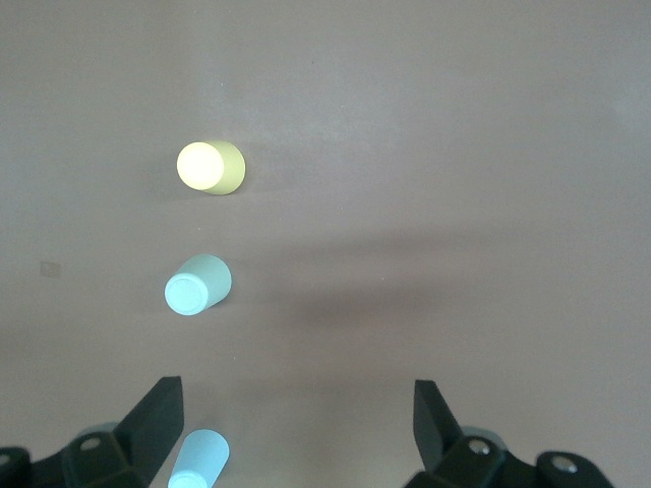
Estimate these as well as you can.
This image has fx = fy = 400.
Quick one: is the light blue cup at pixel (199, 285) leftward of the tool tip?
Yes.
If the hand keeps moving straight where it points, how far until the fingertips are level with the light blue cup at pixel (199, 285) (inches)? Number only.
13.0
